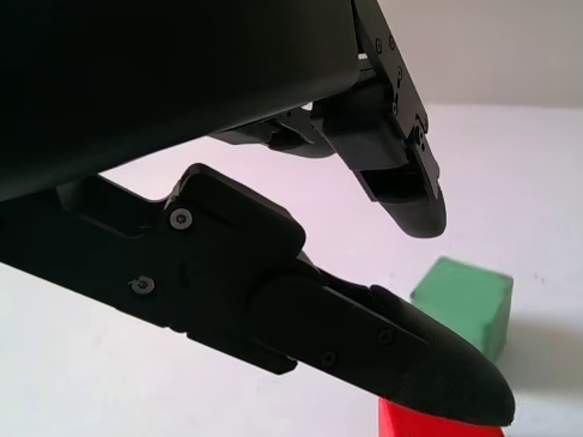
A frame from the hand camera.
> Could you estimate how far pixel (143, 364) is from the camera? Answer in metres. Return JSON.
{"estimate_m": 0.305}
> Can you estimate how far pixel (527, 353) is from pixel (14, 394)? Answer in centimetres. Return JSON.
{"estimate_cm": 31.0}
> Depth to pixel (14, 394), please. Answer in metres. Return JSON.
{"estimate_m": 0.306}
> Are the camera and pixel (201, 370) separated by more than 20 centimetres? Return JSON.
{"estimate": true}
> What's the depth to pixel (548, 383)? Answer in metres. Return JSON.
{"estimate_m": 0.251}
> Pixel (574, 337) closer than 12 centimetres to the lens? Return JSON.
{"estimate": false}
